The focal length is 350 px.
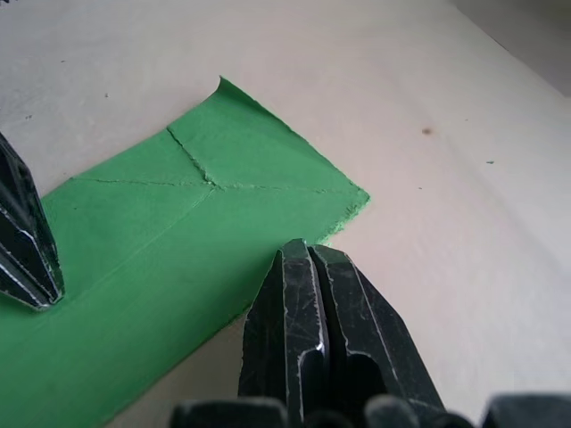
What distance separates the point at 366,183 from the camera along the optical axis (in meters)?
0.117

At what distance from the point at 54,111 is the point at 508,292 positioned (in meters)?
0.172

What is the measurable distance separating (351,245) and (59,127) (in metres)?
0.119

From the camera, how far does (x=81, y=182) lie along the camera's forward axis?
0.394ft

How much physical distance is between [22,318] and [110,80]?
0.099m

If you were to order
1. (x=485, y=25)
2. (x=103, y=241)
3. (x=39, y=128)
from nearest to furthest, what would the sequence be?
(x=103, y=241), (x=39, y=128), (x=485, y=25)

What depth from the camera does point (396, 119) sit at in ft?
0.432

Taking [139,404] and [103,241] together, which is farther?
[103,241]

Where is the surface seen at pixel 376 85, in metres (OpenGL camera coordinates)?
(0.037, 0.051, -0.142)

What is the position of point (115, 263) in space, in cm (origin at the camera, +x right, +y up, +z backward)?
(-5.0, -1.5, -10.1)

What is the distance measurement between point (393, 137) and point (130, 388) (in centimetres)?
11.3

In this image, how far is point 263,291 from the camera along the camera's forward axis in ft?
0.254

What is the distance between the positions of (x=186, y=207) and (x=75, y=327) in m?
0.046

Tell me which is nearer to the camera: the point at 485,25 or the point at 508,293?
the point at 508,293

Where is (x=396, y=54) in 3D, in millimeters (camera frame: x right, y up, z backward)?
(48, 69, -152)

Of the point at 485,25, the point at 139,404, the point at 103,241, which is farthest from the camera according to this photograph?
the point at 485,25

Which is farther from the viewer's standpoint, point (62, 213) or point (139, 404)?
point (62, 213)

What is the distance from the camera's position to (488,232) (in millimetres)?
106

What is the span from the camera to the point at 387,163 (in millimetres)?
121

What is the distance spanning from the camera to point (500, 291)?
0.096 meters

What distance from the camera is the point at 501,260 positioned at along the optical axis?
0.101 m

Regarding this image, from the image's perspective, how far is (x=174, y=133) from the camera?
0.131 m

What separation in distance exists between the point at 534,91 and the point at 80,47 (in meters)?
0.196
